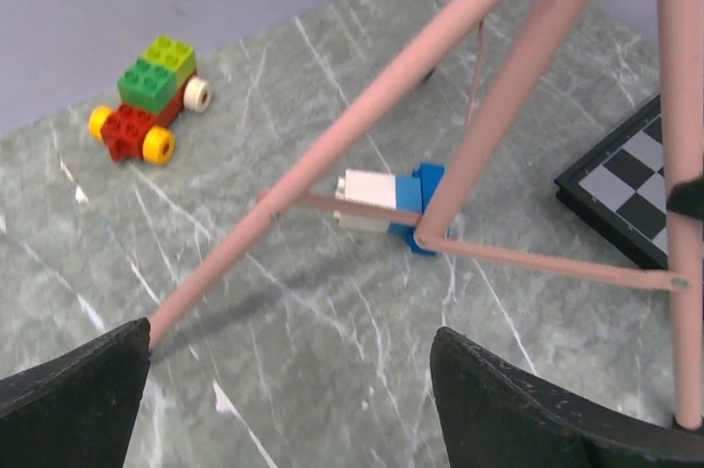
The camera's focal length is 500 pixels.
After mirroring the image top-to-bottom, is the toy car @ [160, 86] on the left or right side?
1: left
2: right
1
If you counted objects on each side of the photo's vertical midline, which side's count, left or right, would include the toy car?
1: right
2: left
2
